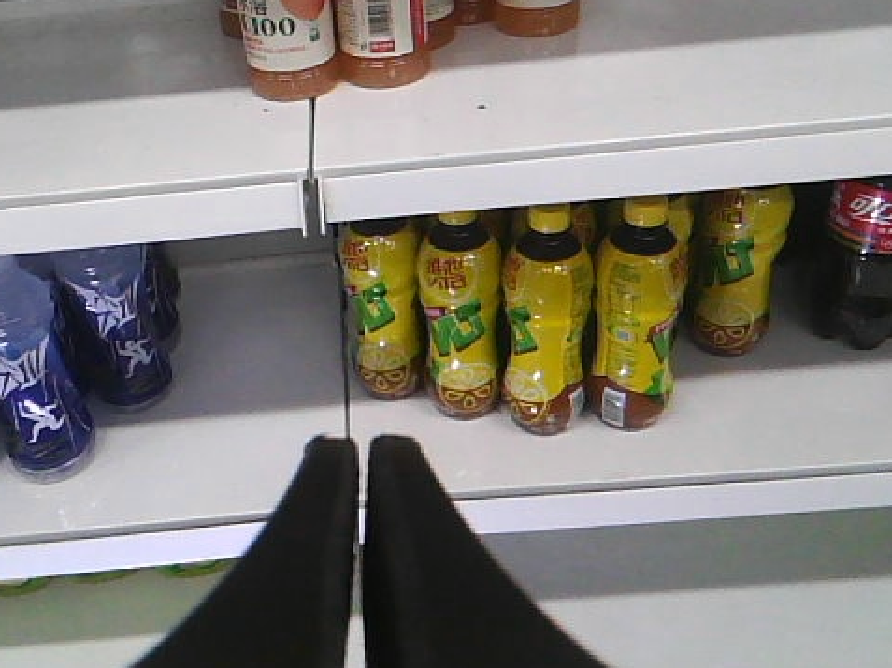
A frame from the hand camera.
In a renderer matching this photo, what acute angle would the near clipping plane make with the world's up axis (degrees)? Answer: 39°.
